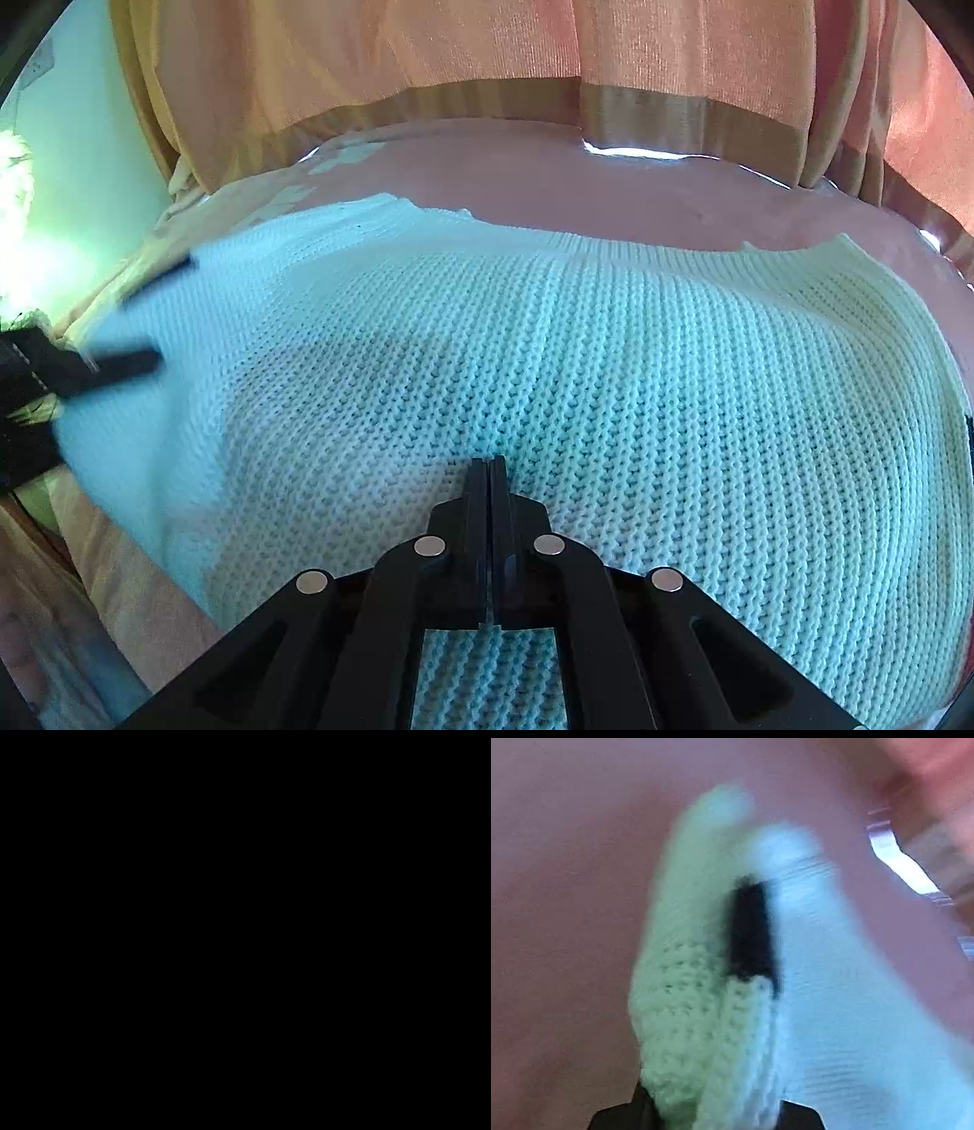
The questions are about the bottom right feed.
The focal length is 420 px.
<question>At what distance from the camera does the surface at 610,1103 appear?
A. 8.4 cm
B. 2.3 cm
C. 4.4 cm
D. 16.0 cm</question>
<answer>D</answer>
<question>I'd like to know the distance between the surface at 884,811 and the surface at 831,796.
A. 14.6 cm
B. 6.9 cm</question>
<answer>B</answer>
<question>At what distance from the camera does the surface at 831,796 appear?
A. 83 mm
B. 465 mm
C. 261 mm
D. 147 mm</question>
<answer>B</answer>
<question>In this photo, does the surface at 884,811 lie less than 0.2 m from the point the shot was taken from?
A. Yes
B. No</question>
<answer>B</answer>
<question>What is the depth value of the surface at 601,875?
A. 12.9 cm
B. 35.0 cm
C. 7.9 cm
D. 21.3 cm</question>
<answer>D</answer>
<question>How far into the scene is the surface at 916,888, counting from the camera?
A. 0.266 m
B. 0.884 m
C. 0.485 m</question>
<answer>C</answer>
